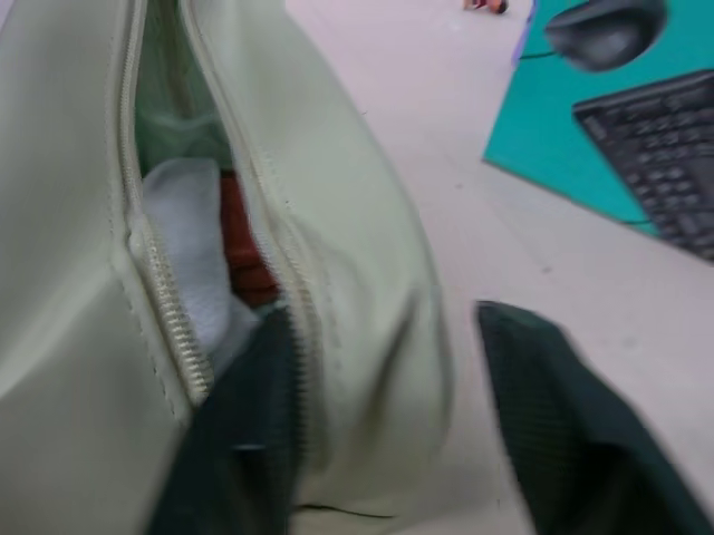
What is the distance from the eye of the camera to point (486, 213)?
339 millimetres

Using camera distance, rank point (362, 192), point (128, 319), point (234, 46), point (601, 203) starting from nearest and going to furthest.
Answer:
point (128, 319) < point (362, 192) < point (234, 46) < point (601, 203)

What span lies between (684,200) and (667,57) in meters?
0.10

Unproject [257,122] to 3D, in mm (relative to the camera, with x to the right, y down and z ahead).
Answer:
(-26, -39, 119)

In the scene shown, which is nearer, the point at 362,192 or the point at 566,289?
the point at 362,192

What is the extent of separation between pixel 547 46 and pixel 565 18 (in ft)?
0.06

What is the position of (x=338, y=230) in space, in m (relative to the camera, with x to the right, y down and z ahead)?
(-0.003, -0.009, 0.104)

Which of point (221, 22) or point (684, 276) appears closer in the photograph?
point (221, 22)

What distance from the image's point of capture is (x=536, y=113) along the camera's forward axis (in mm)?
335

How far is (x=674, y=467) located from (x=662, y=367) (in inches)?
9.66

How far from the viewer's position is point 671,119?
28.9 cm

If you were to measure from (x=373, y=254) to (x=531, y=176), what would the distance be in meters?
0.31

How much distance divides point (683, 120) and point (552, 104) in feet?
0.27

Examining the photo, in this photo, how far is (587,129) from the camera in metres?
0.32

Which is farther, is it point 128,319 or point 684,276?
point 684,276

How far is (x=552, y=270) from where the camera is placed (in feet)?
1.00

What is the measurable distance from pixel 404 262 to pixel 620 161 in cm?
29.3

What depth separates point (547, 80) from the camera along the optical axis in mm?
317

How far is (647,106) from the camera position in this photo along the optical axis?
29.2 cm

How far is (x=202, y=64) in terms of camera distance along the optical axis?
4.89 inches

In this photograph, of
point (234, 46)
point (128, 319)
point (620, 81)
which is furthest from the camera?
point (620, 81)

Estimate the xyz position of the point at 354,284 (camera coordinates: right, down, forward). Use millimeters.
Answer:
(0, 4, 95)

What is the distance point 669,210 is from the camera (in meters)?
0.32
